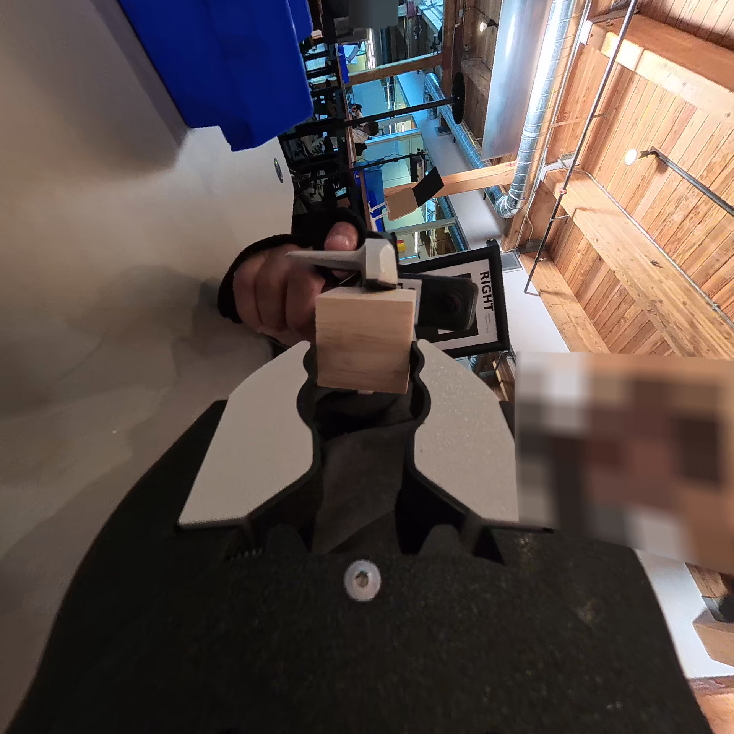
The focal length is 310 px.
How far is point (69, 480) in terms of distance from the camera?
0.393ft

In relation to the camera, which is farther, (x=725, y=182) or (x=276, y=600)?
(x=725, y=182)

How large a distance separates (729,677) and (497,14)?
7.54 meters

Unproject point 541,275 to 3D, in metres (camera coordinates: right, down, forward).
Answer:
(2.576, -1.349, 4.536)

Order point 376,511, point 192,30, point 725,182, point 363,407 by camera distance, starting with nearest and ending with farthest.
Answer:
1. point 192,30
2. point 376,511
3. point 363,407
4. point 725,182

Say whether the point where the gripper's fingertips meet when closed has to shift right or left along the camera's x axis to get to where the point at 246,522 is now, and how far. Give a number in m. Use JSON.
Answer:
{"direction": "left", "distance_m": 0.023}

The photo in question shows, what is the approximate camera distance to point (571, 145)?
370.7 cm

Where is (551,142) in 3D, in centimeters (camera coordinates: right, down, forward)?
(221.9, -271.2, 371.2)

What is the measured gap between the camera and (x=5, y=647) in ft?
0.31

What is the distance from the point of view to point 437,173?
7.479 ft

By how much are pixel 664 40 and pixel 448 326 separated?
3900 millimetres

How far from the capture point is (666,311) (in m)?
2.54

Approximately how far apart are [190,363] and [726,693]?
2.83m

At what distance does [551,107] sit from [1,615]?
4.51 m

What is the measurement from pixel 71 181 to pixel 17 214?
3.7 cm

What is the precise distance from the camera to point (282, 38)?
19.9 cm

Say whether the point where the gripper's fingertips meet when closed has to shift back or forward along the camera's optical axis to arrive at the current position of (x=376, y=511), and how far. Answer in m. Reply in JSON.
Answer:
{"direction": "forward", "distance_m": 0.277}

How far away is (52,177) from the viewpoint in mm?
133

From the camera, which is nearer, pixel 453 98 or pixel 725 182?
pixel 725 182

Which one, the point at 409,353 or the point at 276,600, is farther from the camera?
the point at 409,353

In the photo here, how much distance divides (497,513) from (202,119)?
32.1cm

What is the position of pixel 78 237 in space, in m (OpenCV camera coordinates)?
(-0.131, -0.059, 0.140)

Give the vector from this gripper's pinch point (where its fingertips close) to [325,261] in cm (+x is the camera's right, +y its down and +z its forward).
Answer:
(-2.1, -4.6, 1.9)

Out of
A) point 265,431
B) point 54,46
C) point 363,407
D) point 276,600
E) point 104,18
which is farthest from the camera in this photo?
point 363,407

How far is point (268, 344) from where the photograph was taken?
338mm

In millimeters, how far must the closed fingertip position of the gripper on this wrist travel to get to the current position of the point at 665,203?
4007

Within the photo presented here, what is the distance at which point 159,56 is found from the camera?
0.21 meters
